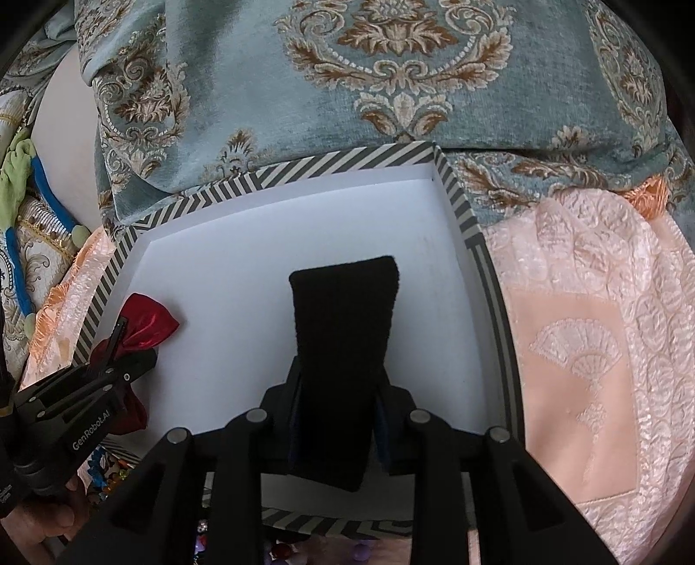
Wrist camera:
The surface at column 486, row 288 sits 4.4 inches from the camera.
The distance between the camera and the surface at column 370, row 278 comes out to 3.0 inches.
From where the picture was taken, the surface at column 506, row 199 is about 6.3 inches away.
From the camera's viewpoint, the closer of the surface at column 203, row 447 and the surface at column 157, row 361 is the surface at column 203, row 447.
